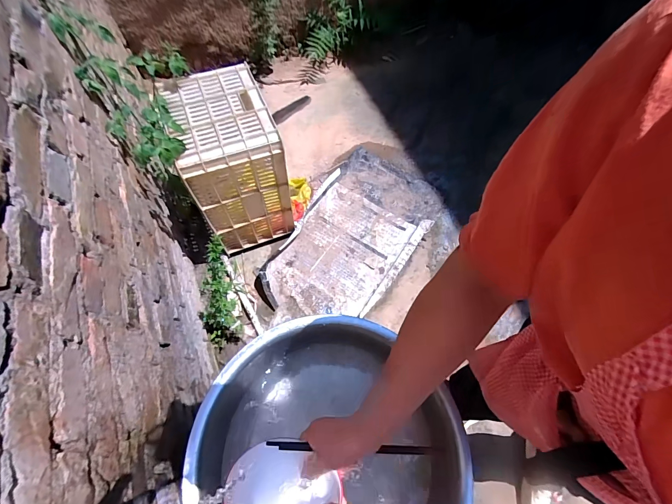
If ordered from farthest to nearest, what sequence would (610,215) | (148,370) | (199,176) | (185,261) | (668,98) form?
(185,261)
(199,176)
(148,370)
(610,215)
(668,98)

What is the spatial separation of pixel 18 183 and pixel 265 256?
3.142ft

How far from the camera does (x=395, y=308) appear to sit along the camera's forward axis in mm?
1274

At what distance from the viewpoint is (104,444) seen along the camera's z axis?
41.2 centimetres

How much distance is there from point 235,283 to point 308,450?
92.7 cm

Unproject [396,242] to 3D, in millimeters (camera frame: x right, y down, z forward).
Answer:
(258, -42, 1399)

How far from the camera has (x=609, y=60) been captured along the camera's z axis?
0.183 m

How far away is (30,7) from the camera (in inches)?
26.02

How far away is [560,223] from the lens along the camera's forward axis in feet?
0.771

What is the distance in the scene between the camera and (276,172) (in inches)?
40.64

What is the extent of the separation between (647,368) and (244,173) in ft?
3.162

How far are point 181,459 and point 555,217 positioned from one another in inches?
27.76

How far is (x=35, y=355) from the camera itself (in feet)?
1.173

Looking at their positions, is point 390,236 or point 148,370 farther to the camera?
point 390,236

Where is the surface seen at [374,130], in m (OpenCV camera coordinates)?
(0.200, -0.628, 1.677)

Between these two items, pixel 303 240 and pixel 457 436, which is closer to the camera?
pixel 457 436

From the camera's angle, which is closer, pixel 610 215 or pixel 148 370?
pixel 610 215

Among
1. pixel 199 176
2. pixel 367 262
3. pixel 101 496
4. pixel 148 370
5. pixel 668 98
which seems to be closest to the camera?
pixel 668 98

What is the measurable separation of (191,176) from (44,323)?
0.595 metres

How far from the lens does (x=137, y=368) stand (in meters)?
0.571

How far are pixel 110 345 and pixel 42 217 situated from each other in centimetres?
21.2

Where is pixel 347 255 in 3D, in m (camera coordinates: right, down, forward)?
(0.048, 0.014, 1.367)

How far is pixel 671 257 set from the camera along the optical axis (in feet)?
0.598
